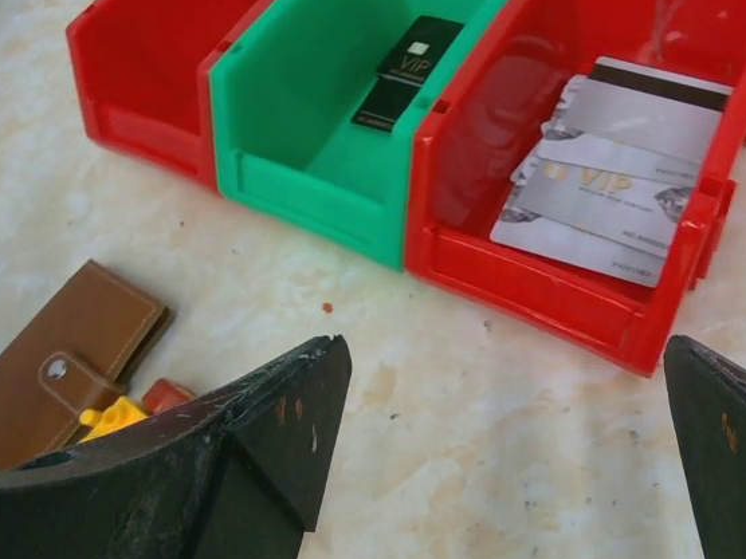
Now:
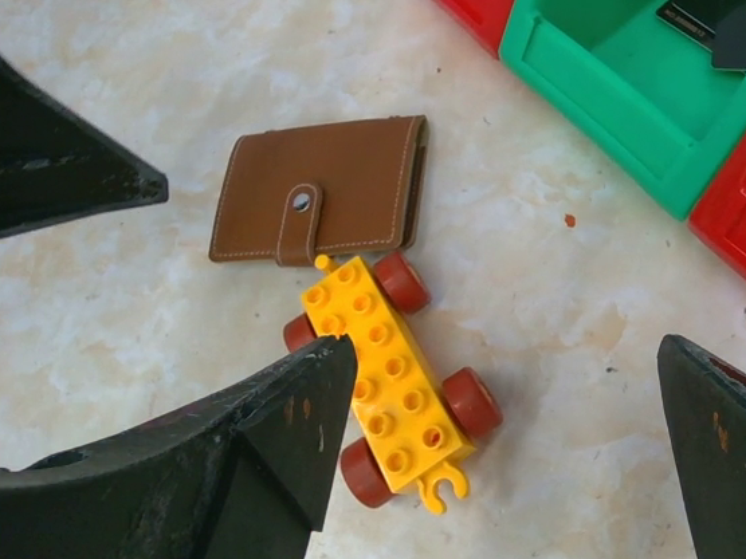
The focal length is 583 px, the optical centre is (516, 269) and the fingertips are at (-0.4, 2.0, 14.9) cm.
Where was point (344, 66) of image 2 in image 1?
[90, 249]
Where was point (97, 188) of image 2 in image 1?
out of view
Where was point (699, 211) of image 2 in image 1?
[407, 258]
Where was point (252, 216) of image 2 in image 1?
out of view
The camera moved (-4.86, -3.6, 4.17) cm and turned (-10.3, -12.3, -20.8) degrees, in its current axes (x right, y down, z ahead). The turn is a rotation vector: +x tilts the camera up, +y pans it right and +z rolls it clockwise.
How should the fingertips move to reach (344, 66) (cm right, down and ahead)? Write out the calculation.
Match in image 1: (90, 249)
Lens distortion: too large to triangulate
Depth: about 33.7 cm
Right of the camera: about -10.1 cm
Down from the camera: about -11.8 cm
Offset = (right, down, depth) - fingertips = (-10.1, -11.8, 33.7) - (-0.4, 2.0, 14.9) = (-9.7, -13.8, 18.8) cm
Between the fingers? no
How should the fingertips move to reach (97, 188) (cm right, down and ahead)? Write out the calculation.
Match in image 1: out of view, so can't triangulate
Depth: about 23.2 cm
Right of the camera: about -17.0 cm
Down from the camera: about -3.3 cm
Offset = (right, down, depth) - fingertips = (-17.0, -3.3, 23.2) - (-0.4, 2.0, 14.9) = (-16.6, -5.3, 8.3) cm
Between the fingers? no
